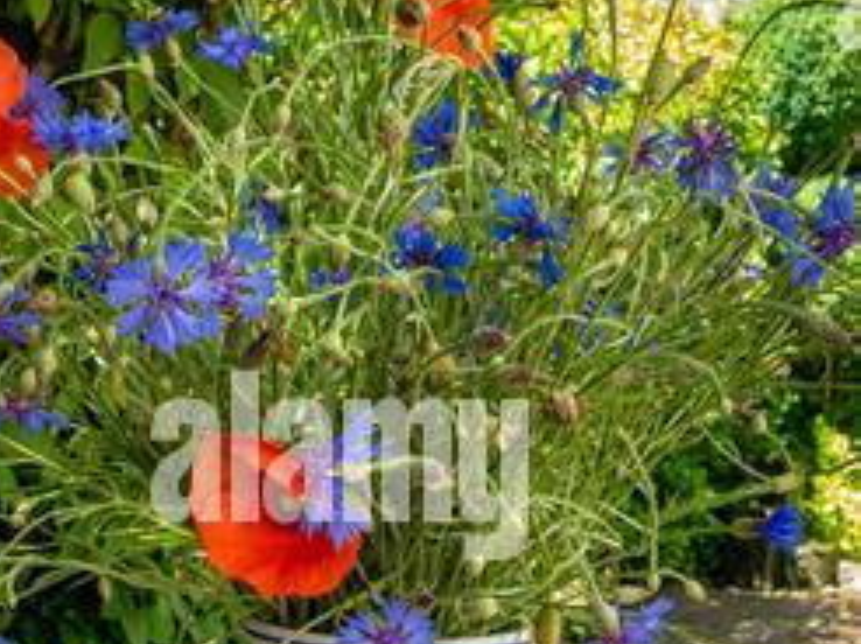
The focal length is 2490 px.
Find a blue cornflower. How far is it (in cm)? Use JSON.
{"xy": [337, 484], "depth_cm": 93.8}
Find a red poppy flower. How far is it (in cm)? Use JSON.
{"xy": [264, 519], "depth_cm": 97.4}
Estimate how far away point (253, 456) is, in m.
0.96
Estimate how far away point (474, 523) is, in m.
1.04
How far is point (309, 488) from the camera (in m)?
0.94
